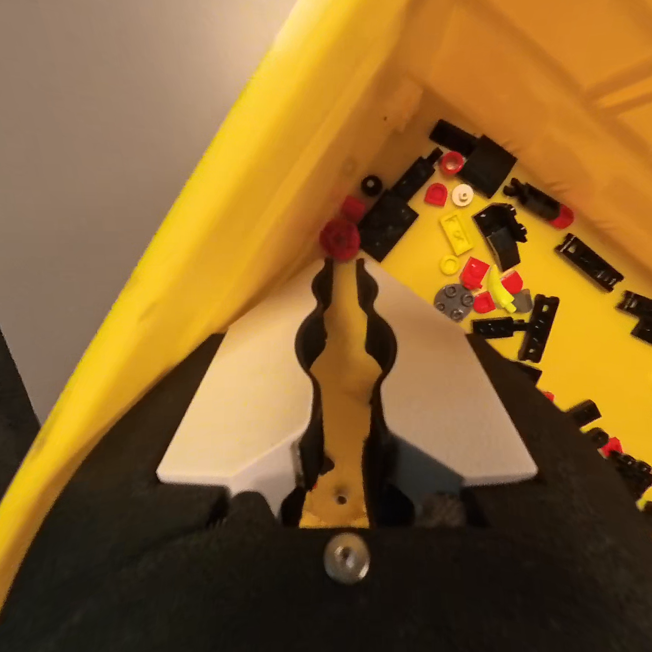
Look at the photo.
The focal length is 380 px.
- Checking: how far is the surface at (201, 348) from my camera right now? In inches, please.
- Depth: 3.7 in.
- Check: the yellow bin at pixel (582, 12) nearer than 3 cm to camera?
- No.
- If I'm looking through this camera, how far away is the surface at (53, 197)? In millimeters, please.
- Around 159 mm.
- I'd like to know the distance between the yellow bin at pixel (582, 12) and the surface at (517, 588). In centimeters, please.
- Just about 9.6 cm.
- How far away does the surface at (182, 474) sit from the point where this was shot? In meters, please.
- Its depth is about 0.067 m.
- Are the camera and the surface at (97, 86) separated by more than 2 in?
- Yes.
